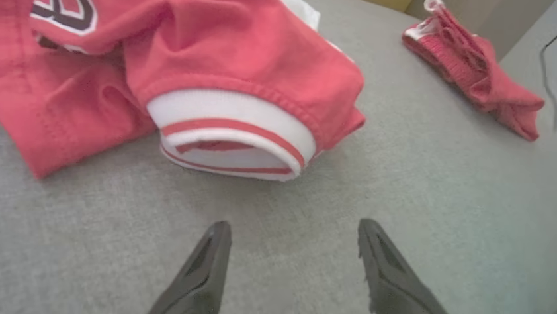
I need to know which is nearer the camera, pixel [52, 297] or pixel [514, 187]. Pixel [52, 297].
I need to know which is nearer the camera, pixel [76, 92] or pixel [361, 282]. Pixel [76, 92].
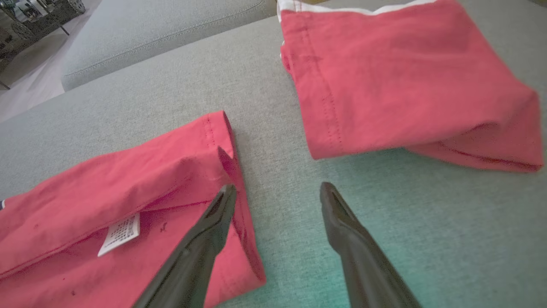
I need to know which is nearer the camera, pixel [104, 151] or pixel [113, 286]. Pixel [113, 286].
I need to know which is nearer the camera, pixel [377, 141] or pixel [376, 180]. Pixel [377, 141].
